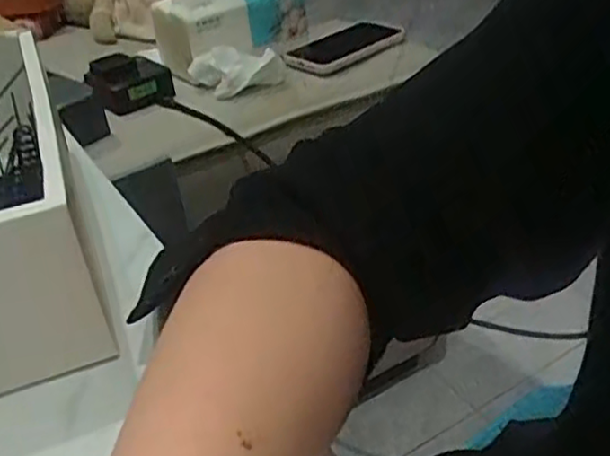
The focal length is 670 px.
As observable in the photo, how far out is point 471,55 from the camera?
0.299 m

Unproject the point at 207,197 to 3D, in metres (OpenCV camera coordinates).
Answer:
(-0.092, -0.028, 0.637)

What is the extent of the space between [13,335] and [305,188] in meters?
0.144

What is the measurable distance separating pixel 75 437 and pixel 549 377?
0.882 metres

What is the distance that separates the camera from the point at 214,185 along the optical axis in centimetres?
63.4

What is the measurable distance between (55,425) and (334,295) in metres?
0.131

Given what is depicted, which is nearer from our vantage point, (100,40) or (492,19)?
(492,19)

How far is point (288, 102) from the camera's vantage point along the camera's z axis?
0.669 meters

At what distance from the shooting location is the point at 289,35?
72.5cm

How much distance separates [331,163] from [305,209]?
0.083 ft

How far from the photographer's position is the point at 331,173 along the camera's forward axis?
0.321m

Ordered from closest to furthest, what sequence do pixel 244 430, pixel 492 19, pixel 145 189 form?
pixel 244 430
pixel 492 19
pixel 145 189

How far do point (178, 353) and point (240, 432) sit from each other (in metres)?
0.046

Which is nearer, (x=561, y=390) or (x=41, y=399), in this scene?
(x=41, y=399)

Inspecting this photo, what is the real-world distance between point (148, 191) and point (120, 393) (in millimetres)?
311

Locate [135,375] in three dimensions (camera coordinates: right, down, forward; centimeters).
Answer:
(-7.7, 6.7, 30.5)

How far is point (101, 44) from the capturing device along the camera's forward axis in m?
1.109

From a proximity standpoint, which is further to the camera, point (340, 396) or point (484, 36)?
point (484, 36)

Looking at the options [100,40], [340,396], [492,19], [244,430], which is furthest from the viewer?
[100,40]

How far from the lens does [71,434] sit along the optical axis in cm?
27.9

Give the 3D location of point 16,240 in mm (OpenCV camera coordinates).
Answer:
(-110, 5, 256)

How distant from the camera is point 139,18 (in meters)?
1.127

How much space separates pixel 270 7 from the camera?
0.696m
